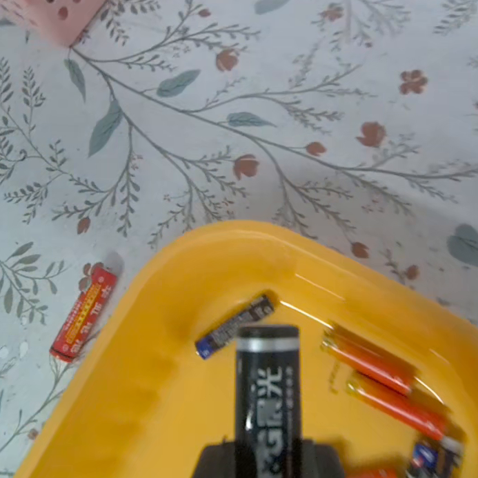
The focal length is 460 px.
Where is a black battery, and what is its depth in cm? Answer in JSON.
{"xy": [265, 344], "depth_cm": 9.0}
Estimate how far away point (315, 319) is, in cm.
23.4
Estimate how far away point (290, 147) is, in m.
0.276
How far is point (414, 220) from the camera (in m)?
0.247
